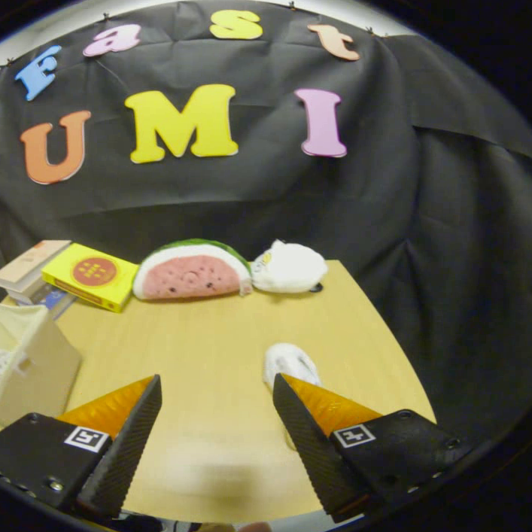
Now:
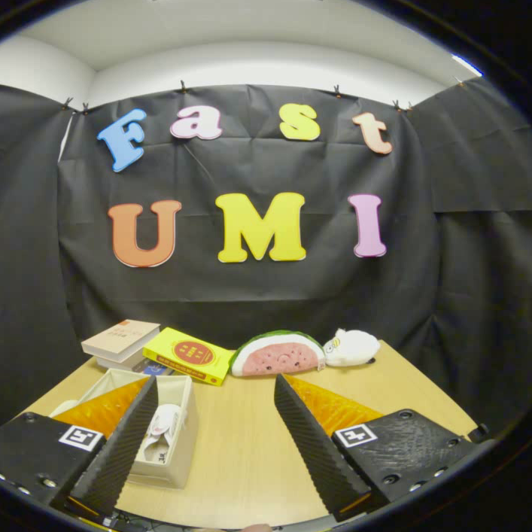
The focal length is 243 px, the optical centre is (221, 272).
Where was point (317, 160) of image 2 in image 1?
[256, 56]
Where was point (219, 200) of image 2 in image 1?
[129, 100]
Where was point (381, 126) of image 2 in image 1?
[347, 38]
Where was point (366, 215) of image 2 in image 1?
[320, 111]
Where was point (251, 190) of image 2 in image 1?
[168, 86]
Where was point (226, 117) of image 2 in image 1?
[148, 29]
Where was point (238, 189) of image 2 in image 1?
[152, 87]
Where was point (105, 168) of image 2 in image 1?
[20, 102]
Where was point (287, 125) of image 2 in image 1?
[220, 27]
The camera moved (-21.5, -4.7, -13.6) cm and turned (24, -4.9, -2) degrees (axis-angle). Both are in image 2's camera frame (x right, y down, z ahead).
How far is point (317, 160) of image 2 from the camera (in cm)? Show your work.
Match in image 1: (256, 56)
Lens distortion: too large to triangulate
Depth by eye ≈ 86.4 cm
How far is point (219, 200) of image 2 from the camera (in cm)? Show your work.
Match in image 1: (129, 100)
Lens distortion: too large to triangulate
Depth by eye ≈ 92.2 cm
